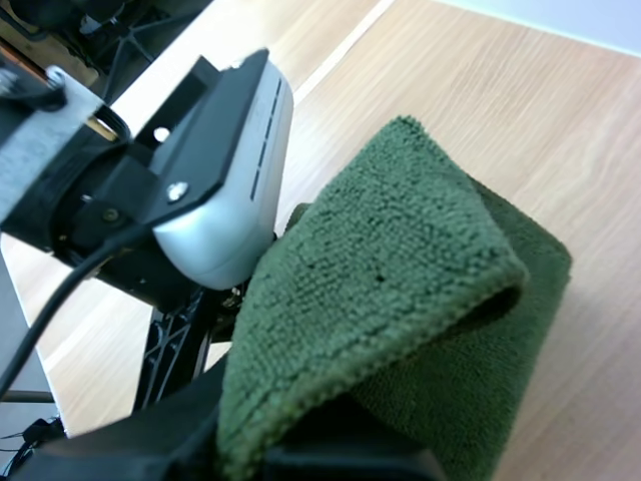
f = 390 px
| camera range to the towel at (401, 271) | 3 in |
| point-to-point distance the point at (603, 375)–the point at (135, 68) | 89 in |
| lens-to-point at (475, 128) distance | 10 in |
